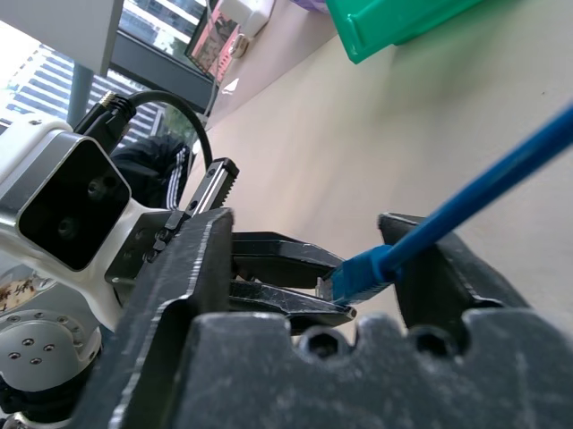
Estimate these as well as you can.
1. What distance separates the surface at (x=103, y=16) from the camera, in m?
About 0.879 m from the camera.
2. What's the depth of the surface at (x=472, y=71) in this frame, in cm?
It's roughly 20.4 cm from the lens.
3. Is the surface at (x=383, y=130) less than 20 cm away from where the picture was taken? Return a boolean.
False
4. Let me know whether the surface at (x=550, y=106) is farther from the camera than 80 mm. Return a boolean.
True
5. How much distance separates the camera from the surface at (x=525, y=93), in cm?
17.1 cm, roughly.
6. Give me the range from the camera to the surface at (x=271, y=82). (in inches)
I'd estimate 19.2 in.
